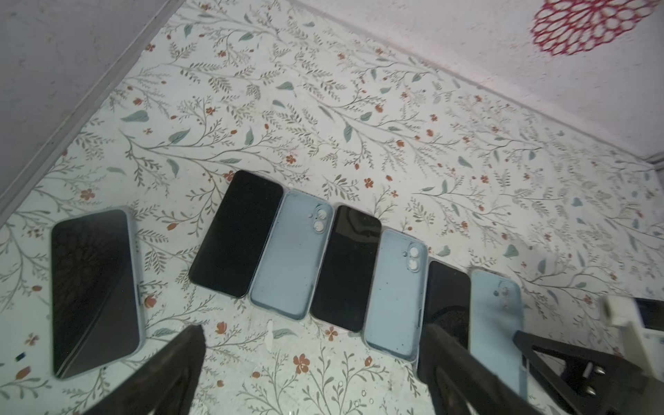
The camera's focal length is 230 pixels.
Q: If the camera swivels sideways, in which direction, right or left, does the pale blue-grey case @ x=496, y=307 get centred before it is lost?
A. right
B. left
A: A
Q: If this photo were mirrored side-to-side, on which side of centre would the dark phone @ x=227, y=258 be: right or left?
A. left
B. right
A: B
